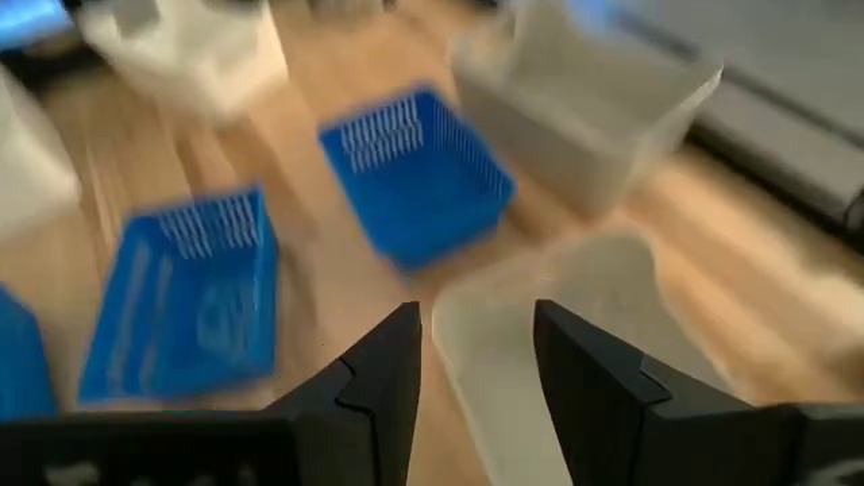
- how far is the hand from the blue basket located at (427, 184) at the finger tips
- 12 inches
